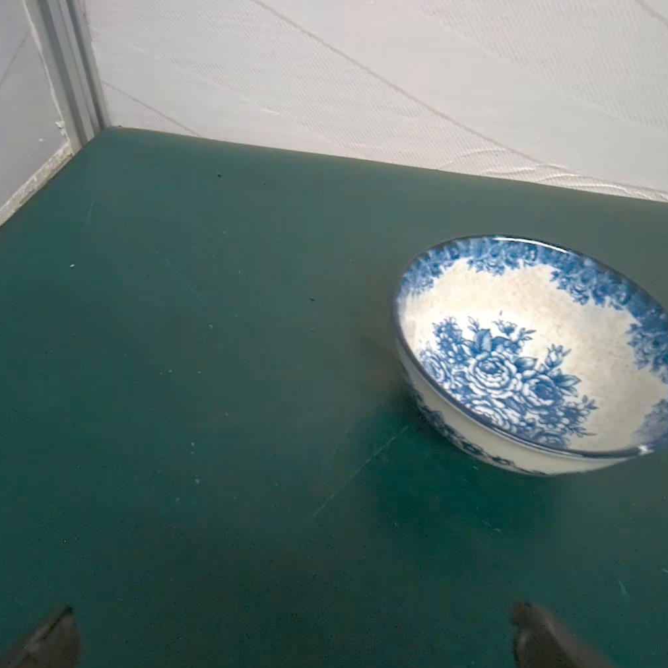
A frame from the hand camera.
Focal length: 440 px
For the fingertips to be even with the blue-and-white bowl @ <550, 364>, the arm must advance 0.140m.
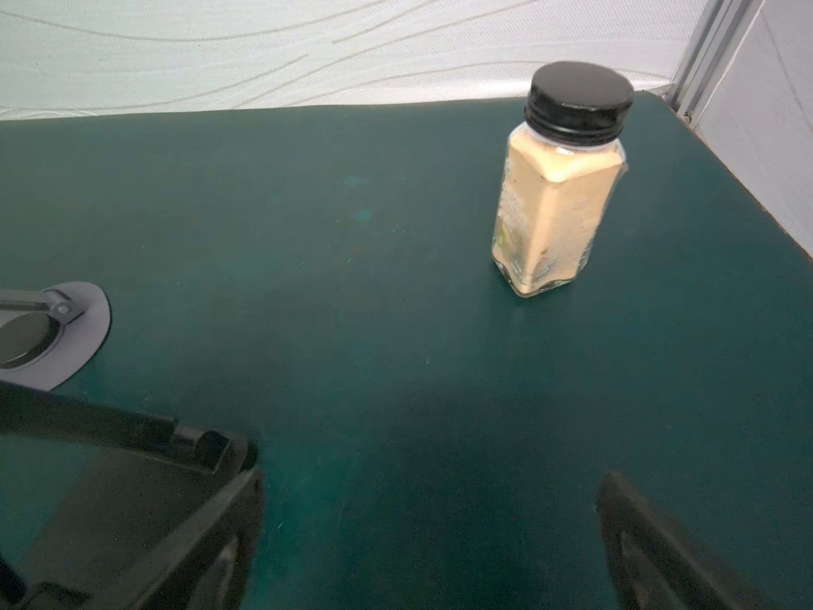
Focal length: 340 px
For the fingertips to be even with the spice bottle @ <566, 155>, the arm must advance 0.090m.
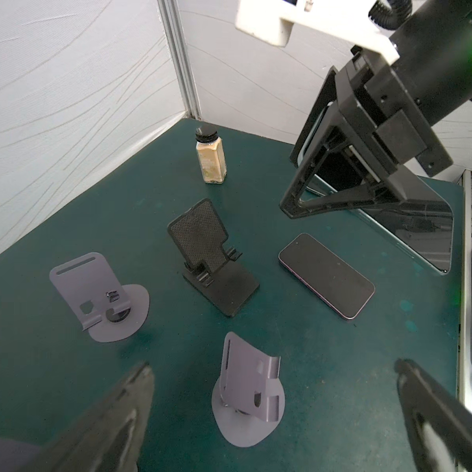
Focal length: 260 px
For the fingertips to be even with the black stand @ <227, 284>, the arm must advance 0.266m.
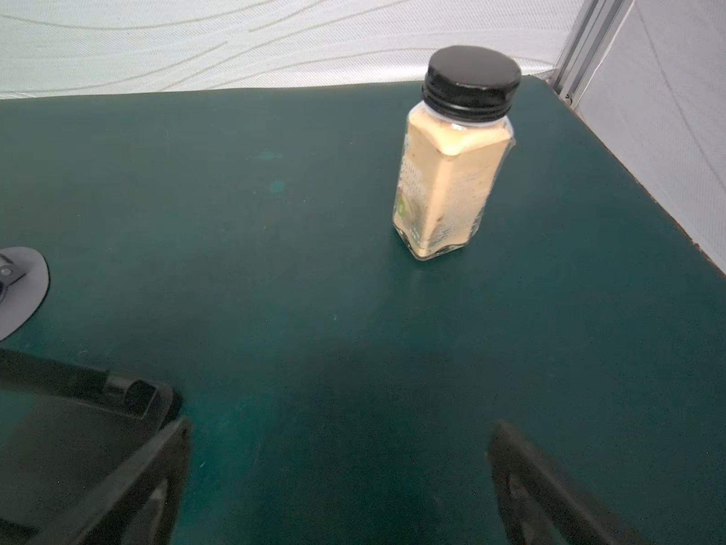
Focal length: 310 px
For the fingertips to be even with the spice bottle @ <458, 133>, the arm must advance 0.089m.
